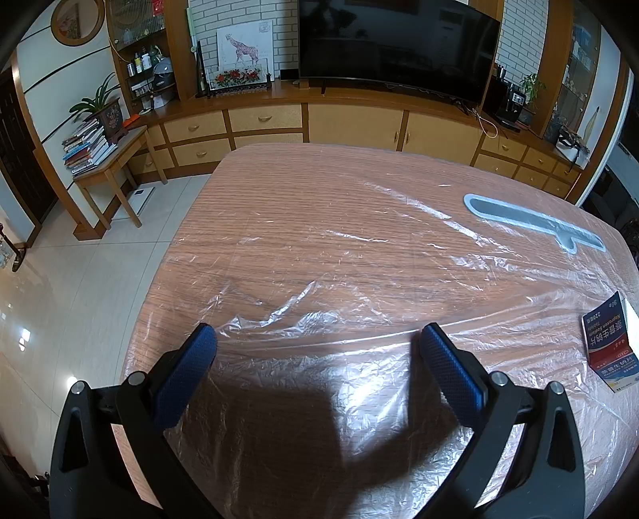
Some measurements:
Estimate how far from the lens the spot at (334, 375) is.
=> 4.1in
If I'm looking through this camera, how far away is the spot at (298, 133)?
=> 51.6in
Depth check: is the spot at (142, 313) in front of the spot at (125, 244) from the camera's point of view? Yes or no?
=> Yes
How far into the scene is the spot at (490, 263), counting from the camera?
=> 5.6in
Distance of the spot at (160, 147) from the lens?
=> 51.6in
does the spot at (164, 171) exceed 98in in distance from the camera
Yes or no?
=> No
Distance, the spot at (160, 147) to the spot at (142, 313)?
=> 68.8in
